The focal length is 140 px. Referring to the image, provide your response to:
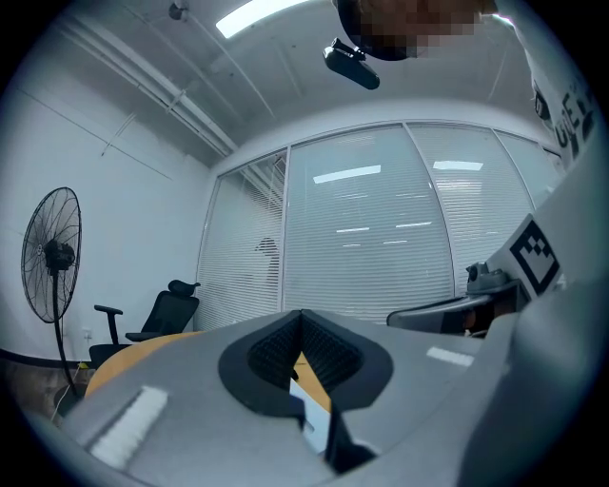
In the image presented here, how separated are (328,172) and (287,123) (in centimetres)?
102.3

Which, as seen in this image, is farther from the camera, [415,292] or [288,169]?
[288,169]

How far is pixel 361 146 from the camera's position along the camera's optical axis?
101.1cm

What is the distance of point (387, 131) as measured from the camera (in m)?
0.948

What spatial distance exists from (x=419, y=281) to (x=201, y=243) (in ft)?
6.584

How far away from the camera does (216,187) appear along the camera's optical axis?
1642 mm

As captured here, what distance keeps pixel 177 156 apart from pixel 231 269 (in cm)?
166.1

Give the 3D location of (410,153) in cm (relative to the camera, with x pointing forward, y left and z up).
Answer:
(83.6, -83.6, 67.1)

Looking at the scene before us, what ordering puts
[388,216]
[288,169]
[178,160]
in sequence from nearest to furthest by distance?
1. [388,216]
2. [288,169]
3. [178,160]

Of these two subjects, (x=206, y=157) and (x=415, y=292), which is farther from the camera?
(x=206, y=157)

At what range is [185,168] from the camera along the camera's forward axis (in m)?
1.441

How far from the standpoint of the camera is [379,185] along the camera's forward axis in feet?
2.904

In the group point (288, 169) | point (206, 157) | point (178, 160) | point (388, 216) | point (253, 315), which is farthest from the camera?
point (206, 157)

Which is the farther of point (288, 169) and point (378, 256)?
point (288, 169)

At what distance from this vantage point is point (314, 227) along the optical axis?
0.996 meters

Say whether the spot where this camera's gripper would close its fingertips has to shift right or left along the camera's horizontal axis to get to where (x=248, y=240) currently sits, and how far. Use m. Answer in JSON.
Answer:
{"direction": "left", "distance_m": 0.460}

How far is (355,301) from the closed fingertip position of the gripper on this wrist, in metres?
0.796

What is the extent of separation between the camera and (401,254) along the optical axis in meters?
0.742

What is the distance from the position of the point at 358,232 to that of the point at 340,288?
0.369m

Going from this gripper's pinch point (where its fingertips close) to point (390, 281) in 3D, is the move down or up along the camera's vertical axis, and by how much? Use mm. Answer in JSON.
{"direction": "down", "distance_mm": 176}

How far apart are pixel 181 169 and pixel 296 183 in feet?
5.103

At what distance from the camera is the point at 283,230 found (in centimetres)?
106.2

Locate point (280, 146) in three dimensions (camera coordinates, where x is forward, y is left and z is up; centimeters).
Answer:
(133.1, 21.8, 98.6)

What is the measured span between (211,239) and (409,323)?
1706 mm

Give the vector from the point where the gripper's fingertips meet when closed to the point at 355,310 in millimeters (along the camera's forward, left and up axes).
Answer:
(654, -310, -355)

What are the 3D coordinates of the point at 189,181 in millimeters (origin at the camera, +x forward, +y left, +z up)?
(1503, 1442, 780)

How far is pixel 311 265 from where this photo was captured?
0.936 meters
